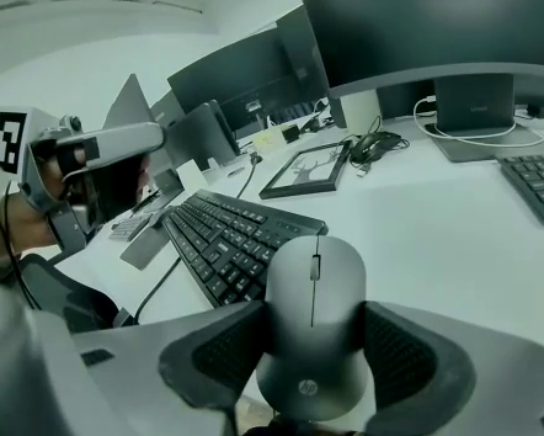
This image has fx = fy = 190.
- Distance of the spot at 185,150 from the lens? A rough figure will do.
- Approx. 805 mm.
- The grey mouse located at 315,310: less than 74 mm from camera? Yes or no?
- No.
- Of the spot at 185,79 and the spot at 345,76, which has the smaller depth?
- The spot at 345,76.
- Give the depth of the spot at 294,345 relative to the camera. A rough figure will do.
- Approx. 98 mm.
- Looking at this photo, what's the depth of the spot at 272,276? A rough figure will do.
- Approx. 118 mm.
- What distance separates the spot at 408,213 from the camera? A rough figure will do.
- Approx. 170 mm.
- How far off is the spot at 323,354 from whoever took this picture? A rough figure will do.
- Approx. 92 mm.
